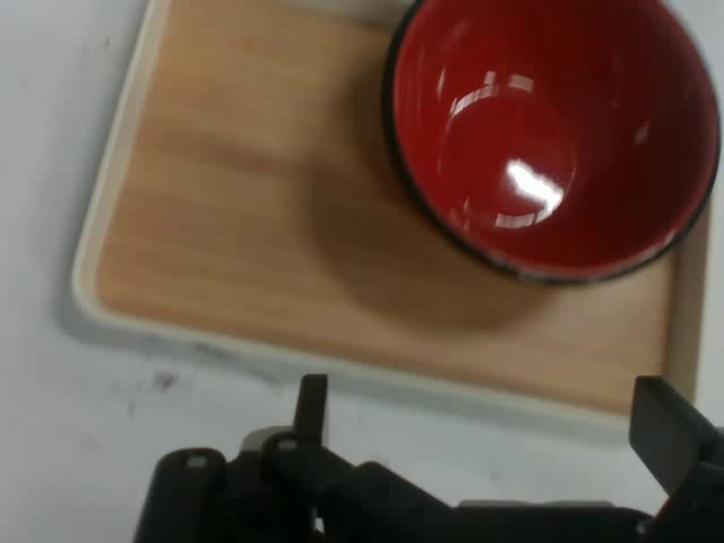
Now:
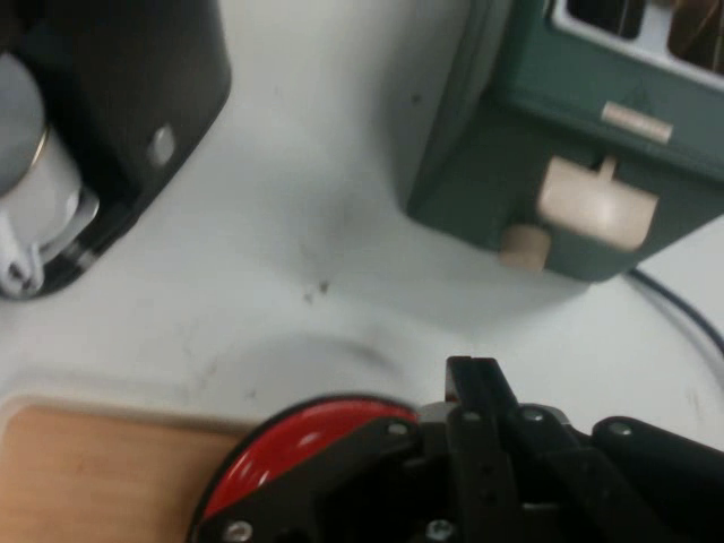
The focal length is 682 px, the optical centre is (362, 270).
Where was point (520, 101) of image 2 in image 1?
out of view
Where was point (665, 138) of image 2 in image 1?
out of view
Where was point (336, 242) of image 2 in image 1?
out of view
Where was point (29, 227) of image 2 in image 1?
out of view
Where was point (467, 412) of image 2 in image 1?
on the gripper
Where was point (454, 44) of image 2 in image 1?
out of view
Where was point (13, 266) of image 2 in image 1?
out of view
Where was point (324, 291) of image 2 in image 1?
out of view
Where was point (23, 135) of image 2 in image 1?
out of view
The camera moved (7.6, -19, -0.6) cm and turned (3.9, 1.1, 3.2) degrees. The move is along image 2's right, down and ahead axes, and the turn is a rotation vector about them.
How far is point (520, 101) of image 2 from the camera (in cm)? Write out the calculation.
In image 1: out of view, so can't triangulate
Depth ≈ 28.5 cm
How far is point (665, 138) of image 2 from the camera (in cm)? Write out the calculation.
In image 1: out of view, so can't triangulate
Depth ≈ 28.8 cm
